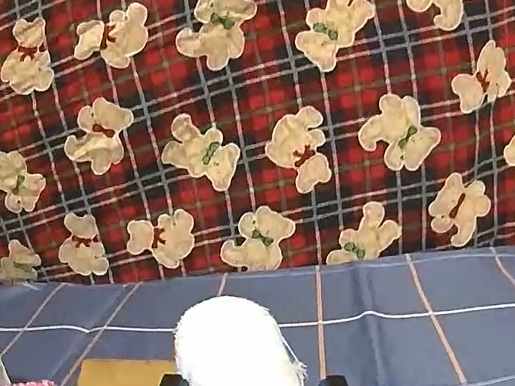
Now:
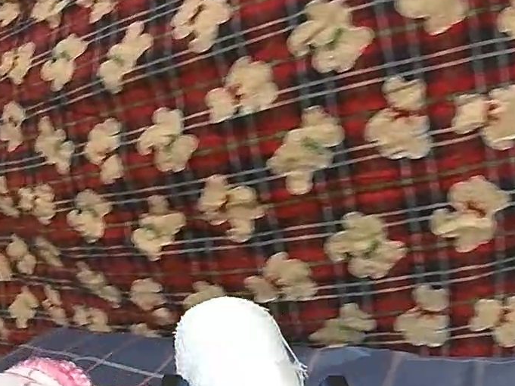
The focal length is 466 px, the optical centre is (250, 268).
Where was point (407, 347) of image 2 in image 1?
[76, 278]
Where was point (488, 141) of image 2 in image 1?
[108, 61]
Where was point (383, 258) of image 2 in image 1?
[28, 191]
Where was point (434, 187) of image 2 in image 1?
[62, 115]
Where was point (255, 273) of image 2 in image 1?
out of view
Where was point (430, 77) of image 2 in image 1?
[49, 14]
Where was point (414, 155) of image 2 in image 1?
[41, 88]
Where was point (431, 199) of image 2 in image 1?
[62, 127]
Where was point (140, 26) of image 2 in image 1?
out of view
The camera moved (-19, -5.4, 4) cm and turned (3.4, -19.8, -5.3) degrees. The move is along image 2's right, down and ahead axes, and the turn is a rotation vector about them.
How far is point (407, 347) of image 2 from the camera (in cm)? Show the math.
In image 1: (76, 278)
Lens distortion: too large to triangulate
Depth by eye ≈ 48.6 cm
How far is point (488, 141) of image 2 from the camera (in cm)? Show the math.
In image 1: (108, 61)
Lens distortion: too large to triangulate
Depth by eye ≈ 37.0 cm
